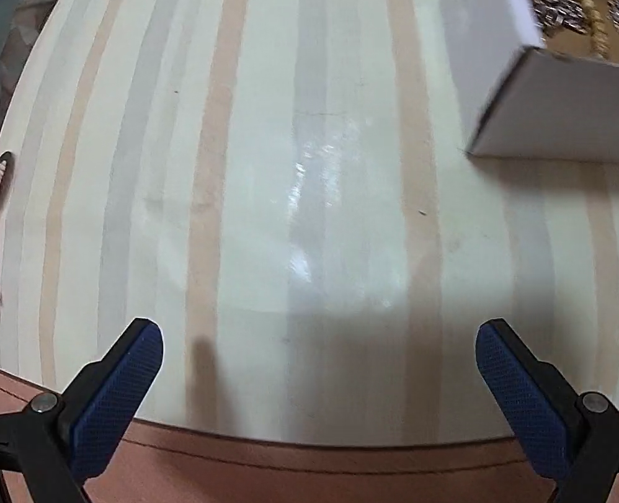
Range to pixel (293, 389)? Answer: Its depth is about 13.4 centimetres.
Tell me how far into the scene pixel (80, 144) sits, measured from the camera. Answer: 16.3 centimetres from the camera.
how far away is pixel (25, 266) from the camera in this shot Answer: I'd say 15.8 centimetres.
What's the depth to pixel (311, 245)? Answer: Approximately 14.0 centimetres.
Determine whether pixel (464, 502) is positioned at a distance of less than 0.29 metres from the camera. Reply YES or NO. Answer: YES
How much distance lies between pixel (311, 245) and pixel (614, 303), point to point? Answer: That's roughly 12.8 centimetres.
